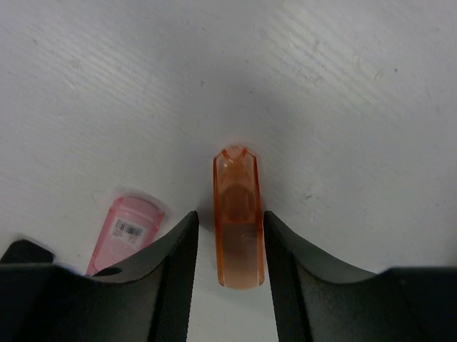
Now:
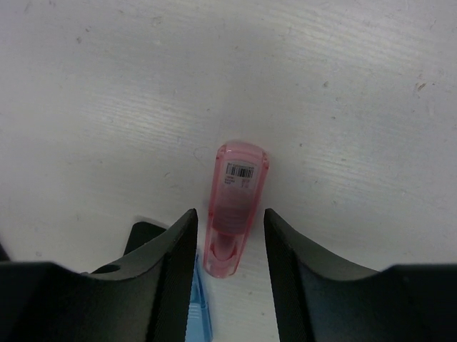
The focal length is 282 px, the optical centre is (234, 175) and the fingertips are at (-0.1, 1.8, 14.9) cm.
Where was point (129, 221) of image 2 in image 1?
[8, 235]
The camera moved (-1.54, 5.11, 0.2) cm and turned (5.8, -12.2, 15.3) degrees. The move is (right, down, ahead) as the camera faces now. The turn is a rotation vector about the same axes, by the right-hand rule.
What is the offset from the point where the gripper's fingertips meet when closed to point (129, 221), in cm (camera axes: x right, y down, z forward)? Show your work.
Match in image 1: (8, 235)
Lens distortion: small
Corrected for the turn = (8, 235) rotated by (-5.8, 12.2, -15.3) degrees = (111, 301)
Shift in y = 301 - 221 = 80 px
Pixels from centre = 301 - 175 = 126 px
Depth = (focal length · move down - pixels from centre · move ahead) / shift = (282 · 5.11 - 126 · 0.2) / 80 = (1441.02 - 25.2) / 80 = 1415.82 / 80 = 17.7 cm
Right of the camera = (x - centre x) · depth / focal length = (129 - 234) · 17.7 / 282 = -6.6 cm
Down from the camera = (y - centre y) · depth / focal length = (221 - 175) · 17.7 / 282 = 2.9 cm
From the fingertips = (right, down, depth) - fingertips = (-6.6, 2.9, 17.7) - (-0.1, 1.8, 14.9) = (-6.5, 1.1, 2.8) cm
Is that point where the fingertips would close? no
